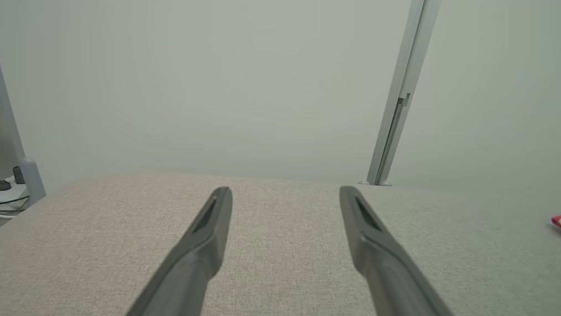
Is the spot at (436, 172) more remote from the camera than the spot at (35, 216)? (Y/N)
=> Y
How long would a straight line from the spot at (322, 8) to the spot at (92, 214) be?
=> 594 millimeters
What's the 3D distance the spot at (247, 67) to the spot at (35, 216)?
=> 487 millimeters
Say the depth of the spot at (247, 67).
=> 659 millimeters
the depth at the spot at (2, 233)?
=> 320 millimeters
Of the spot at (144, 21) and the spot at (92, 214), which lies nearer to the camera?
=> the spot at (92, 214)
What's the depth of the spot at (322, 8) in this frame?
=> 615 millimeters
